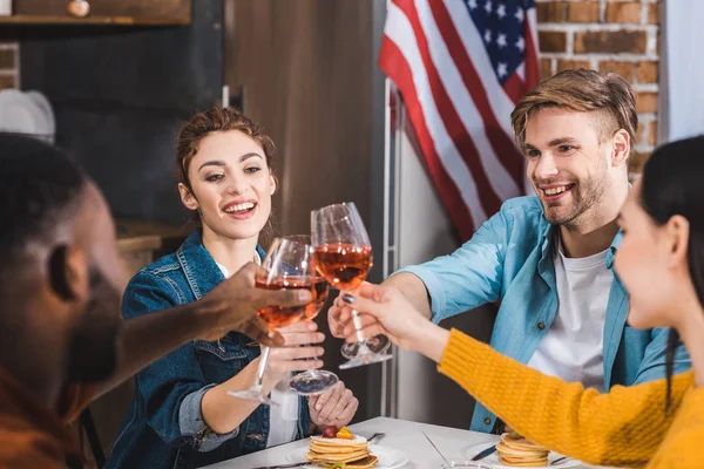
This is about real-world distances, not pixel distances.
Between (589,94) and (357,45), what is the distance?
0.97 m

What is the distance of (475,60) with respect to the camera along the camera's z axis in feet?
10.4

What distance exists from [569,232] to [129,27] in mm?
2168

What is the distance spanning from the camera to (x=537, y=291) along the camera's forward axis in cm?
239

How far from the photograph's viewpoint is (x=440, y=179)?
124 inches

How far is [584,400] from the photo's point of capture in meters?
1.50

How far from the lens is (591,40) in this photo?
128 inches

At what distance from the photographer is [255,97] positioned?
3.37 meters

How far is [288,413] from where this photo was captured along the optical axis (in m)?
2.08

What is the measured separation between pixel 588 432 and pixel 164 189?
2.66m

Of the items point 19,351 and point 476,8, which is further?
point 476,8

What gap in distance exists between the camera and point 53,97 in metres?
4.17

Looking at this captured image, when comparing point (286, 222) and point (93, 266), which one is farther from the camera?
point (286, 222)

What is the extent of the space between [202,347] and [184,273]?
17cm

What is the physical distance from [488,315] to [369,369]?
19.4 inches

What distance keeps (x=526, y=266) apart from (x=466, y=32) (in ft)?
3.48

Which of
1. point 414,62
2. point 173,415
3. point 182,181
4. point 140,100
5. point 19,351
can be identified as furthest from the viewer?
point 140,100

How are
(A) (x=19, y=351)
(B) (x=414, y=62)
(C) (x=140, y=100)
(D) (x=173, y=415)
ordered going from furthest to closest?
(C) (x=140, y=100) → (B) (x=414, y=62) → (D) (x=173, y=415) → (A) (x=19, y=351)

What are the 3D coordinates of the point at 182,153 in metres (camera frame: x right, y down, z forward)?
(-0.39, -0.19, 2.19)

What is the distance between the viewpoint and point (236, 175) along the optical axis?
2104 millimetres

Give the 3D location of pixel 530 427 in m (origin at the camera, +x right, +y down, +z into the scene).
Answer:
(0.28, 0.30, 1.50)

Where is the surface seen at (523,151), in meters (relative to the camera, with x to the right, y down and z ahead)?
(0.45, -0.22, 2.51)

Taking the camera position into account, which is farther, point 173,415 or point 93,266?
point 173,415
